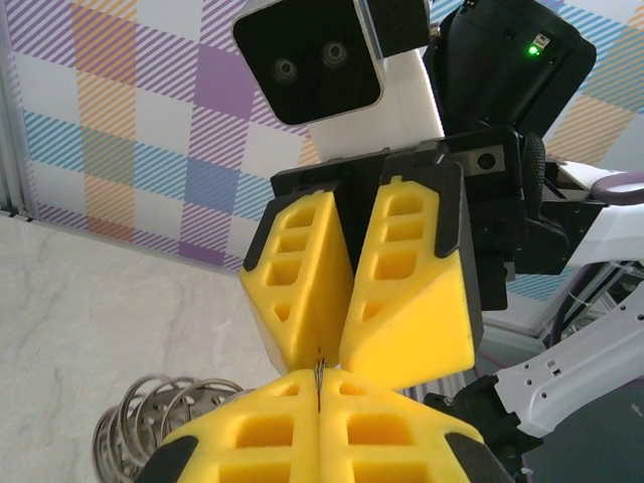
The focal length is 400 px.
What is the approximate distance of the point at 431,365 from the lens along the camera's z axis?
98 mm

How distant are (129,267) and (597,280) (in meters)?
0.811

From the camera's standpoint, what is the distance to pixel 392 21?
12.2 centimetres

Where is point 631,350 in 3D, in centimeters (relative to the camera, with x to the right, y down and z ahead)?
(29.0, 9.9, 35.9)

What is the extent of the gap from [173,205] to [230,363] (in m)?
0.311

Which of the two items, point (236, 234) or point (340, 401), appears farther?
point (236, 234)

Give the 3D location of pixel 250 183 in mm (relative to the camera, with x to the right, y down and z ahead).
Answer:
(-111, -100, 666)

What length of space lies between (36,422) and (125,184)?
1.299 ft

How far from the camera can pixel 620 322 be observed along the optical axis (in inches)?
14.65

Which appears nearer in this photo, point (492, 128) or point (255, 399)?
point (255, 399)

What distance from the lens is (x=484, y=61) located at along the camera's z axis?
0.597ft

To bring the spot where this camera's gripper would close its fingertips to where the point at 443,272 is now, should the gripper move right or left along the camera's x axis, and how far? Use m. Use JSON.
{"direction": "right", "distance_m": 0.029}

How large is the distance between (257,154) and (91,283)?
32.1 cm

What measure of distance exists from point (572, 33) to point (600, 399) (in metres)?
0.739

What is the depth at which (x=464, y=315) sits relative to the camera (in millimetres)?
98

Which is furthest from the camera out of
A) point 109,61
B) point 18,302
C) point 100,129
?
point 100,129

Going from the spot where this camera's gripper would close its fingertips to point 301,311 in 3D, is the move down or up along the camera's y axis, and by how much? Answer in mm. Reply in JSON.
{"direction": "up", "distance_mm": 18}

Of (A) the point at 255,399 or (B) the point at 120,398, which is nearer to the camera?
(A) the point at 255,399

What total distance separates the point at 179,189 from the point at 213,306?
214 millimetres

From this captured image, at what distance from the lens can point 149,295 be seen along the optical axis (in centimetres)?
60.5

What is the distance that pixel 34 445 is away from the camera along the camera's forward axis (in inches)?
16.05

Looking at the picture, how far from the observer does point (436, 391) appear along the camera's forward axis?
0.600m

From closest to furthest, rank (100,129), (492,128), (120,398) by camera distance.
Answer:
(492,128) < (120,398) < (100,129)

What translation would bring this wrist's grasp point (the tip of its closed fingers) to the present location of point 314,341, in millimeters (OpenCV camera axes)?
(-1, -9, 13)

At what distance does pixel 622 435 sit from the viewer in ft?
2.087

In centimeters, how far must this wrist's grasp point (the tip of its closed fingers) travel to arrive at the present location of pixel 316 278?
3.2

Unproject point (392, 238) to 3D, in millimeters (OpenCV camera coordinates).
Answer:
(22, -1, 112)
